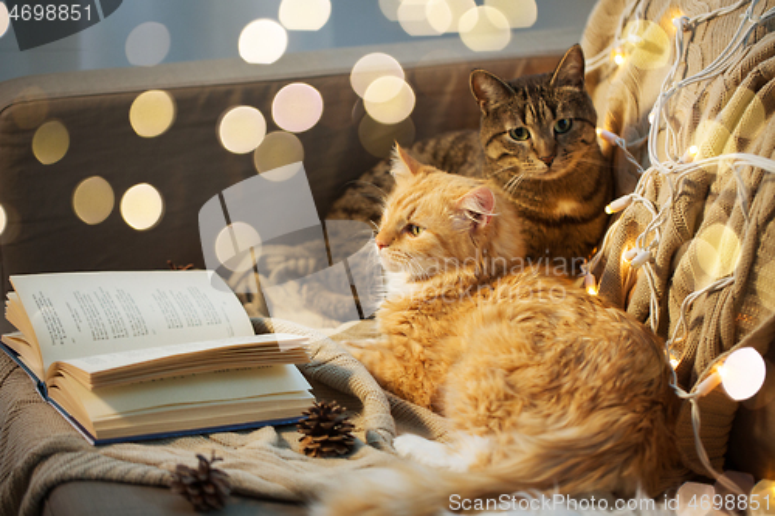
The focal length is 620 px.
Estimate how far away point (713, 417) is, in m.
0.54
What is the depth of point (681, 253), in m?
0.62
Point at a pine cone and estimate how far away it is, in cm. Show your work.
Position in the image: (202, 484)
Edge pixels: (174, 473), (228, 495)
Span in pixels = sqrt((228 - 174)^2 + (495 - 473)^2) = 58 px
Physical span ≈ 4.3 cm
Distance from the camera = focal length * physical span / span in pixels = 620 * 4.3 / 58 = 46.0 cm
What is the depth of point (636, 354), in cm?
58.3
